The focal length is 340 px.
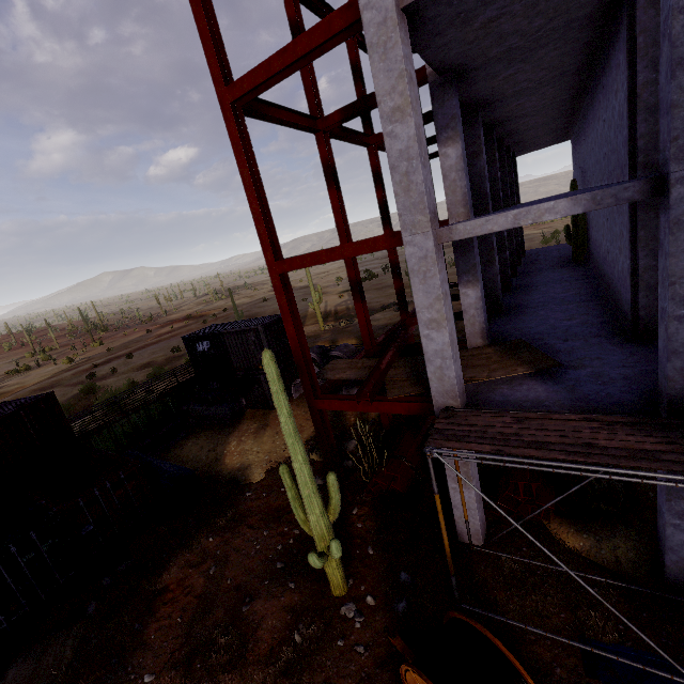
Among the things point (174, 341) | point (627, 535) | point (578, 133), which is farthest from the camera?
point (174, 341)

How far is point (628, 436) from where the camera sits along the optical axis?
536 cm

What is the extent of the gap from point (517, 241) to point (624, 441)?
21.3m

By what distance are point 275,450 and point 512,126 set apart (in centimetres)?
1927

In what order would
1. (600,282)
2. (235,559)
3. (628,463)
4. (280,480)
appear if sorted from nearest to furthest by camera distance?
(628,463) → (235,559) → (280,480) → (600,282)

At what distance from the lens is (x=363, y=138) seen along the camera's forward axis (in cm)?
1397

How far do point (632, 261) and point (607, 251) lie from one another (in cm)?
430

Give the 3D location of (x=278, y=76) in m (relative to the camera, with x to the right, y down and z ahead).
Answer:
(-1.40, -5.83, 7.51)

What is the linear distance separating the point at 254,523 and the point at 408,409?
6.99 metres

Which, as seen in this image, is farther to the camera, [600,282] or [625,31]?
[600,282]

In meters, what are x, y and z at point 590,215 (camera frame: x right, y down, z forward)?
(12.18, -6.21, 16.77)

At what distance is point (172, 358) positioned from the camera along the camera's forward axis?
174 feet

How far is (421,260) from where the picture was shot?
689 centimetres

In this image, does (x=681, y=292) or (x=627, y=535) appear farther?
(x=627, y=535)

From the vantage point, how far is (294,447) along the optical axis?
7.21m

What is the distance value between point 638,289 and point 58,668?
55.8ft

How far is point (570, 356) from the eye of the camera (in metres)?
9.01

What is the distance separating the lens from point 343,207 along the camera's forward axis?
12086 mm

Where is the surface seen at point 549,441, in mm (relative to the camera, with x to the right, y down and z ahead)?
(3466, 1666, 5703)

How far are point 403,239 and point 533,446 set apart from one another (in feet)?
14.6

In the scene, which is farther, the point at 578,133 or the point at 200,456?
the point at 578,133

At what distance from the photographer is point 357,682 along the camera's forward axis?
659 centimetres

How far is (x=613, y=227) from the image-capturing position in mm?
10523
